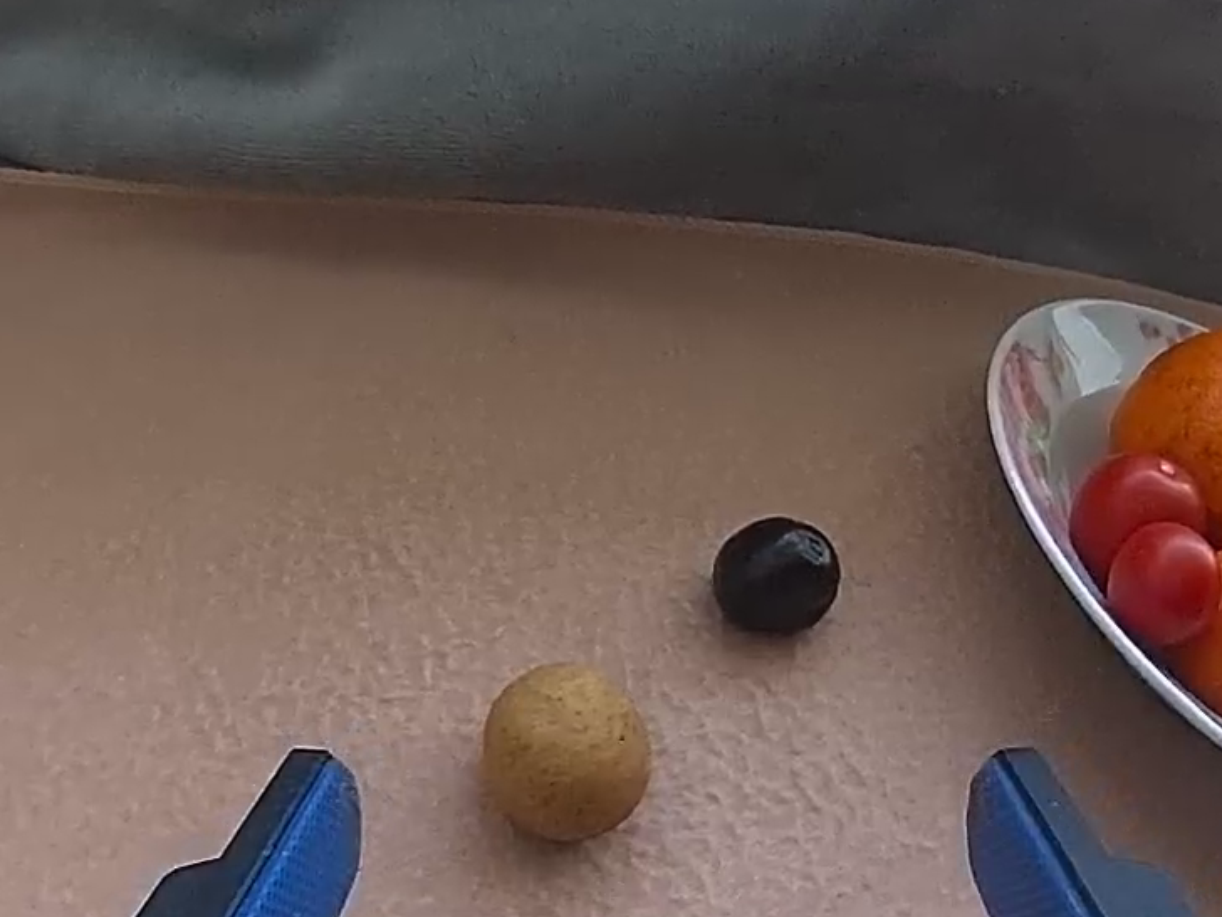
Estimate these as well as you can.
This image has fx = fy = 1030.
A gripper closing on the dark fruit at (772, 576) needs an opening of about 24 millimeters.
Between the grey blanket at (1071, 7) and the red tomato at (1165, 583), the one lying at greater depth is the grey blanket.
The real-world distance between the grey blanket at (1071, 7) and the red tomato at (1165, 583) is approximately 155 millimeters.
